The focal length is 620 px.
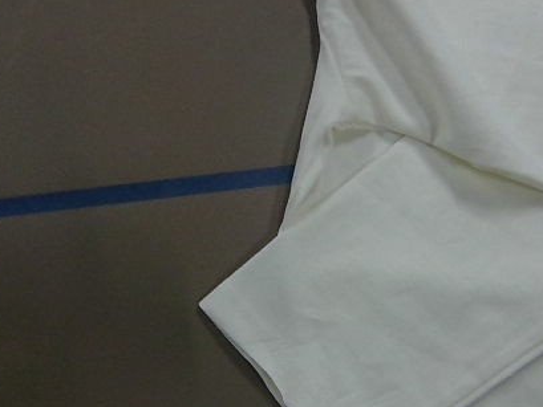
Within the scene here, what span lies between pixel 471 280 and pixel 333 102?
115 millimetres

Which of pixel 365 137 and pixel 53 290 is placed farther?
pixel 365 137

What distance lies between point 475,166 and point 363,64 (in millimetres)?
81

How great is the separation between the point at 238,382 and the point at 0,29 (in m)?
0.226

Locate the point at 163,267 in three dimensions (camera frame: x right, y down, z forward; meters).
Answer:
(-0.053, 0.031, 0.303)

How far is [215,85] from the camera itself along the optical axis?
0.332 meters

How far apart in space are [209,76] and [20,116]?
0.100 meters

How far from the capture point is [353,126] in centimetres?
32.4

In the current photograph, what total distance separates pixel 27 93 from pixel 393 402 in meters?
0.242

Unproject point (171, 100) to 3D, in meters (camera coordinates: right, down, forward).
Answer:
(-0.053, -0.055, 0.328)

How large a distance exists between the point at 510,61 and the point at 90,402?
277 millimetres

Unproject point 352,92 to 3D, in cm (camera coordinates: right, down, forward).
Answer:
(4.3, -5.9, 32.9)

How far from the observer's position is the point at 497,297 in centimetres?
30.2

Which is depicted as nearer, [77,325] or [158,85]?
[77,325]

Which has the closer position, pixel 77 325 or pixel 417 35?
pixel 77 325

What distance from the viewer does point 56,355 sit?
0.290 m

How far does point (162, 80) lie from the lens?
331mm

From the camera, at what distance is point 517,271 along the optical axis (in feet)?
1.004

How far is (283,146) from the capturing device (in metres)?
0.323

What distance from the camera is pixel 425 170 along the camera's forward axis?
0.319 m

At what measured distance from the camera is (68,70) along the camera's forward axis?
331 millimetres
